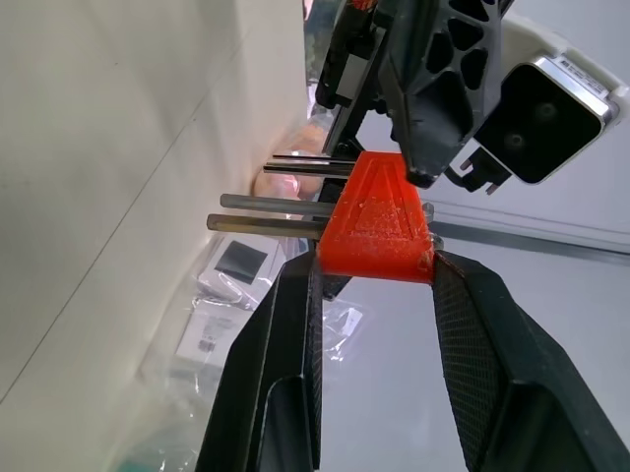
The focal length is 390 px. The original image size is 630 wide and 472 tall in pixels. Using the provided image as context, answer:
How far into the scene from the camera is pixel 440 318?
0.09m

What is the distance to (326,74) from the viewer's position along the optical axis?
15.5 centimetres

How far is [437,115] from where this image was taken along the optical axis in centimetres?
8.0

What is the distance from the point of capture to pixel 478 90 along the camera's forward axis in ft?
0.26

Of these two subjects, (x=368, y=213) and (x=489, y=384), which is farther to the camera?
(x=368, y=213)

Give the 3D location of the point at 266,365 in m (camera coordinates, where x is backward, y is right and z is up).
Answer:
(-0.062, -0.007, -0.021)

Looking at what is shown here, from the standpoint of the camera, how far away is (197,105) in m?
0.31

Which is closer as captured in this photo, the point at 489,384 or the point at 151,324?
the point at 489,384

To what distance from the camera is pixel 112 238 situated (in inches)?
9.17

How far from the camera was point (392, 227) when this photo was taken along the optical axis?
3.93 inches

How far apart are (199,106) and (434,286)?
10.88 inches

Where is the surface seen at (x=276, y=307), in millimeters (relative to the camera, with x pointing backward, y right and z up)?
(-72, -7, -13)

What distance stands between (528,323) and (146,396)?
30.2 centimetres

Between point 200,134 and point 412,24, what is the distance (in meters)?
0.27

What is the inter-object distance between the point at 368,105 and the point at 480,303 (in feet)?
0.34

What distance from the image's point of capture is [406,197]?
0.11 metres

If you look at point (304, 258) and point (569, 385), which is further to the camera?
point (304, 258)

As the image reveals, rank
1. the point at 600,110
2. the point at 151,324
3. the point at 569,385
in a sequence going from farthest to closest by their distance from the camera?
the point at 151,324 > the point at 600,110 > the point at 569,385

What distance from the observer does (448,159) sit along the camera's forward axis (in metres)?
0.08

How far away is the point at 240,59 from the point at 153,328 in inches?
10.27

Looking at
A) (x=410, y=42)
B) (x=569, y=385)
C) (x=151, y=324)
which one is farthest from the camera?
(x=151, y=324)

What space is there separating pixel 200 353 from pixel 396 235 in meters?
0.27

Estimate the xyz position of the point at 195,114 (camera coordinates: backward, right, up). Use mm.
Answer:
(-308, -92, 96)
